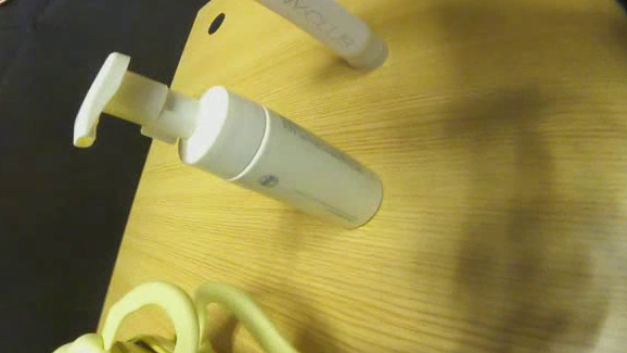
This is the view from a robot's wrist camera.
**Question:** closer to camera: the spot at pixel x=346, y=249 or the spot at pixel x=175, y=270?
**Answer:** the spot at pixel x=346, y=249

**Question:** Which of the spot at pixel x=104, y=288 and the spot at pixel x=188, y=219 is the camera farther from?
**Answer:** the spot at pixel x=104, y=288

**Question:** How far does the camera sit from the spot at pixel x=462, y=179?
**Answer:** 20.1 cm

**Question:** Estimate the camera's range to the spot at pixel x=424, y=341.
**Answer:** 17.2 cm

